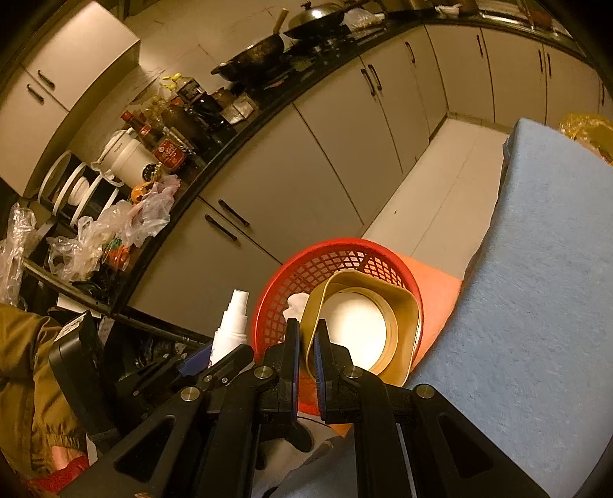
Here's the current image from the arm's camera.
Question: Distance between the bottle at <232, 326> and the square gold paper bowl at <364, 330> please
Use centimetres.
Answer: It comes to 11 centimetres.

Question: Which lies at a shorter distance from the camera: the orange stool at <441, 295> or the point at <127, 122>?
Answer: The orange stool at <441, 295>.

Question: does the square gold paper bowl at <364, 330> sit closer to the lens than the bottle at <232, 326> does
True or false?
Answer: True

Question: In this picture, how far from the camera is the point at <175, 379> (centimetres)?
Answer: Roughly 17 centimetres.

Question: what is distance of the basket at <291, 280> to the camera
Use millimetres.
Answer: Around 323 millimetres.

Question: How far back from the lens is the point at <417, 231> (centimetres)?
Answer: About 100 centimetres.

